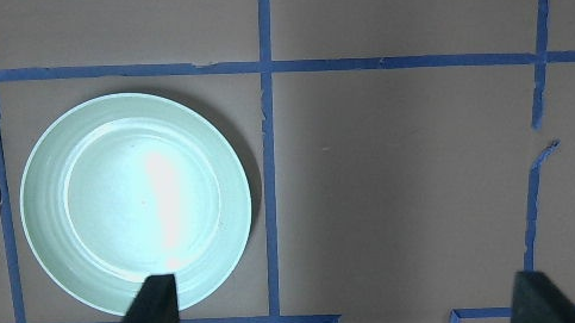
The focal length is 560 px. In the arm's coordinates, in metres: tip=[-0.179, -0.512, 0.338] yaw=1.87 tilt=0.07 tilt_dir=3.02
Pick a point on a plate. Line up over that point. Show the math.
Plate: pixel (136, 187)
Spot straight below the gripper: (314, 143)
Offset right in the image ≈ -0.159 m
Offset up in the image ≈ -0.036 m
Image right, in the arm's axes = (cos(yaw), sin(yaw)) = (cos(1.87), sin(1.87)) = (-0.295, 0.956)
Image up, in the arm's axes = (-sin(yaw), cos(yaw)) = (-0.956, -0.295)
Move = offset right × image right + offset up × image up = -0.159 × (-0.295, 0.956) + (-0.036) × (-0.956, -0.295) = (0.081, -0.141) m
Target = tip + move = (-0.179, -0.512) + (0.081, -0.141) = (-0.098, -0.653) m
Distance to move = √(0.081² + (-0.141)²) = 0.163 m
Already lined up (within 0.02 m)? 0.163 ≥ 0.02, so no
